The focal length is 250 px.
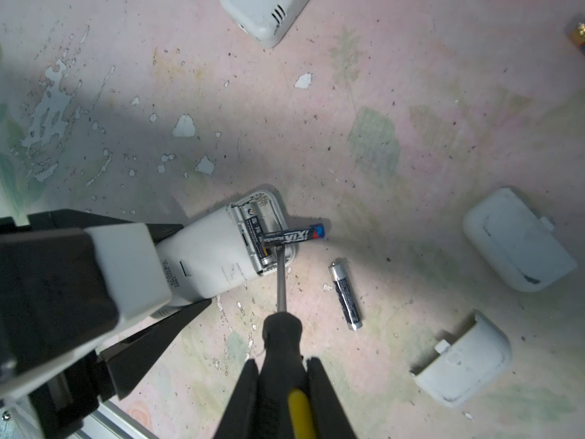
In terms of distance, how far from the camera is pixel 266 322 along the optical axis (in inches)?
4.10

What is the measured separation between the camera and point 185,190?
201 mm

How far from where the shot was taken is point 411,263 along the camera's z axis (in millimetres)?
166

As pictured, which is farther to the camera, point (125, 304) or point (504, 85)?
point (504, 85)

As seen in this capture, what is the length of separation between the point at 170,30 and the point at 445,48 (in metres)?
0.204

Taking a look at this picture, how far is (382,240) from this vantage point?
0.556 feet

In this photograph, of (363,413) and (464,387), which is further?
(363,413)

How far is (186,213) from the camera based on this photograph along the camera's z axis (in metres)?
0.201

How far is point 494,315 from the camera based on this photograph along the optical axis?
157mm

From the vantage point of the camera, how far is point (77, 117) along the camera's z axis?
0.225 metres

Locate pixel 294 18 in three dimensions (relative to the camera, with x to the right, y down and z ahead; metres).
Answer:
(0.001, -0.133, 0.181)

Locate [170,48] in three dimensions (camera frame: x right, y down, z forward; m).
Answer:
(-0.101, -0.131, 0.203)

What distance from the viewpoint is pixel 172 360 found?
205 mm

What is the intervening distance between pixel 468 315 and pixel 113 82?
1.062 feet

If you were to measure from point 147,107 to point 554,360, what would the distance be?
0.329m

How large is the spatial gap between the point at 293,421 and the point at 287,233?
11.6cm
